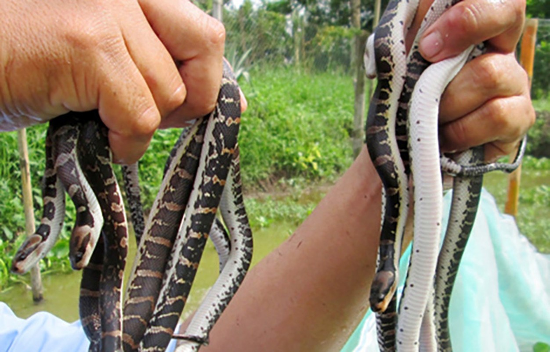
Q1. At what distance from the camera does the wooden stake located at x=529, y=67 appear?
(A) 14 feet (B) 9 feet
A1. (B)

